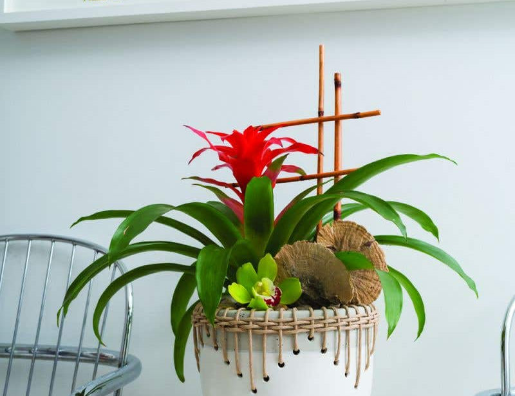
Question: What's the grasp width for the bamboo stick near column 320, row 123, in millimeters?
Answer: Around 7 mm, I'd say.

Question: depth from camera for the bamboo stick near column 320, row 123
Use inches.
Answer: Estimated at 46.2 in.

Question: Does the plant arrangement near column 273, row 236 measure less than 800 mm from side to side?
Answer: Yes

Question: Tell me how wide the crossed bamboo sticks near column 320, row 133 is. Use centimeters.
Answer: The crossed bamboo sticks near column 320, row 133: about 15.0 cm.

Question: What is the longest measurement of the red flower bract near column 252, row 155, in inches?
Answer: Estimated 6.0 in.

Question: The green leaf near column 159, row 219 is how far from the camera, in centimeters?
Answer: That's 112.3 cm.

